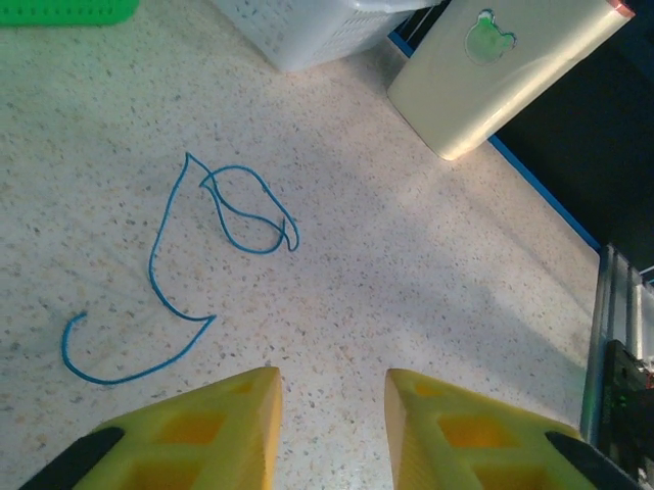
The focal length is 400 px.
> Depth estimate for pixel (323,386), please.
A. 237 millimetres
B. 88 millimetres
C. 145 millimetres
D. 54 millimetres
A. 237 millimetres
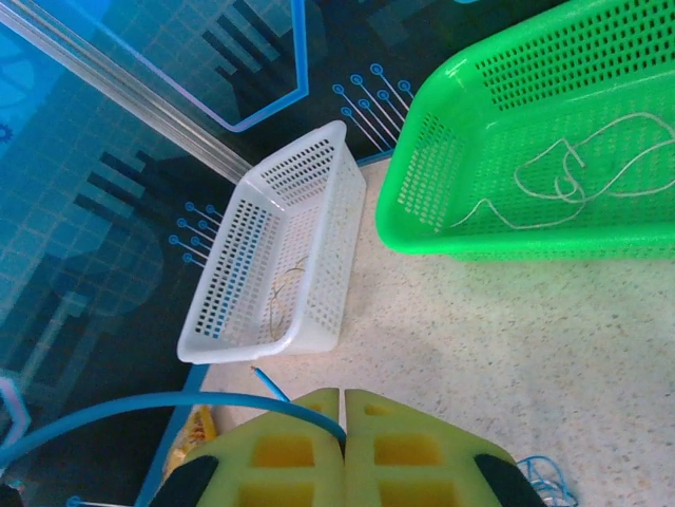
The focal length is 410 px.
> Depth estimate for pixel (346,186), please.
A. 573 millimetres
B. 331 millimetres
A. 573 millimetres
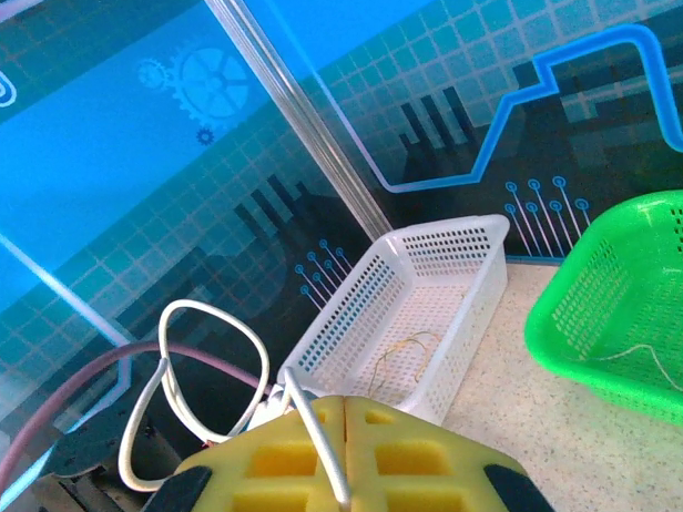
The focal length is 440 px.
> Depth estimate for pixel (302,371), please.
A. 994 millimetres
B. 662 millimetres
B. 662 millimetres
